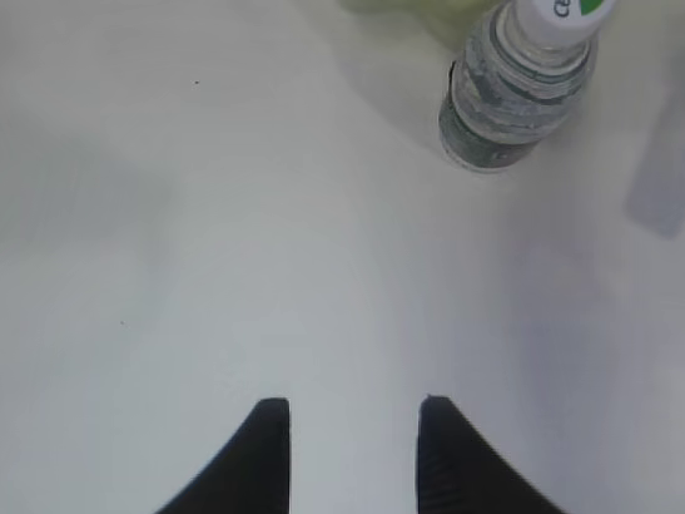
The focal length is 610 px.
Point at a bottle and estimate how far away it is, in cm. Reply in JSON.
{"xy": [515, 82], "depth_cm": 25.5}
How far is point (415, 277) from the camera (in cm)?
38.8
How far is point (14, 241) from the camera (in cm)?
41.1
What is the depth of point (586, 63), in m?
0.253
